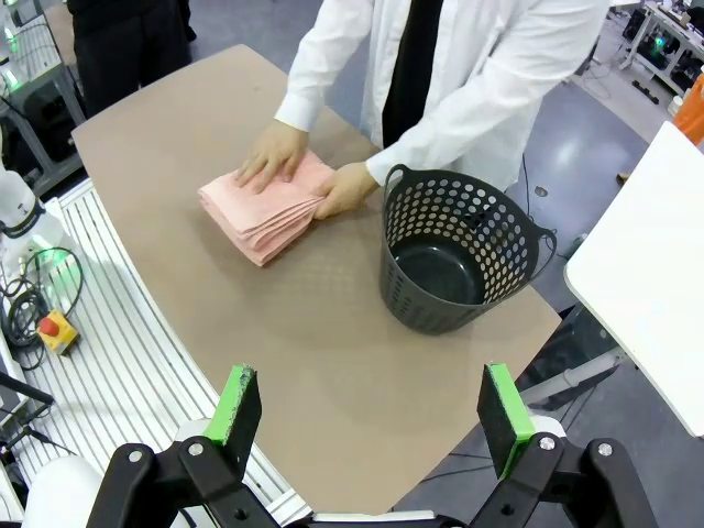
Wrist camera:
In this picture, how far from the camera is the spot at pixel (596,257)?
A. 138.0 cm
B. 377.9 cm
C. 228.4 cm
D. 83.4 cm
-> D
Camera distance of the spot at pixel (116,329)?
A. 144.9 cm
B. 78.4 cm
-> B
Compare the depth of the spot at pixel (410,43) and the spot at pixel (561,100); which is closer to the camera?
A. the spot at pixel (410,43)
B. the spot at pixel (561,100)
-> A
